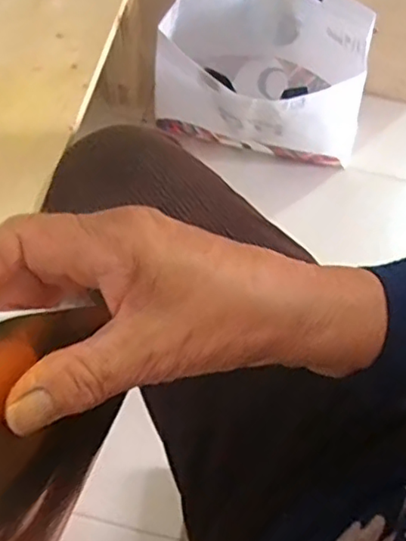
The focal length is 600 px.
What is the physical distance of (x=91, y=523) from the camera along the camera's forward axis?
2.545ft

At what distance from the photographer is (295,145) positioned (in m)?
0.924

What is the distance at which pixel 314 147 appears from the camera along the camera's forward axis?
0.924 meters

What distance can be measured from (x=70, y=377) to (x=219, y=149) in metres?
0.838

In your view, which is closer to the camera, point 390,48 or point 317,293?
point 317,293

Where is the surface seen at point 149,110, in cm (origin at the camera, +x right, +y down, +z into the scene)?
(-9.4, -27.9, 104.5)

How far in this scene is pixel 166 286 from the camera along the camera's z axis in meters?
0.215

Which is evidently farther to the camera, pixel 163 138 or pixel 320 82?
pixel 320 82

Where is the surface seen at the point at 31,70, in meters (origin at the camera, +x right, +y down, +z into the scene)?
(-0.157, -0.183, 0.548)

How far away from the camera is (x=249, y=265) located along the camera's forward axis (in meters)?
0.227

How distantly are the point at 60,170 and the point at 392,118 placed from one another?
2.551ft

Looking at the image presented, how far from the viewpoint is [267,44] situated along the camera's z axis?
1.018 meters

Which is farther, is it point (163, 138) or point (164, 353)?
point (163, 138)

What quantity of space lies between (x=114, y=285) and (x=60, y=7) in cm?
46.2

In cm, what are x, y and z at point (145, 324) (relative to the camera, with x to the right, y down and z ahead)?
(-2.0, 1.9, 21.4)

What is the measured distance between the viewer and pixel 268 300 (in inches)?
8.85

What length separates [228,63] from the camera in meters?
1.031

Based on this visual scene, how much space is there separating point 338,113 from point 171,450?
60.0 cm

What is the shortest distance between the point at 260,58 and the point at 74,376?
935 mm

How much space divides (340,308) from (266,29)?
2.849 ft

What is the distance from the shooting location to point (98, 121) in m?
1.060

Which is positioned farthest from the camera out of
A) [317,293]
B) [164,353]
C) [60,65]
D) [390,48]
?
[390,48]

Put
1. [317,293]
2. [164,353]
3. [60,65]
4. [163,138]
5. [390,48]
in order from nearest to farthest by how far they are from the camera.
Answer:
[164,353] → [317,293] → [163,138] → [60,65] → [390,48]
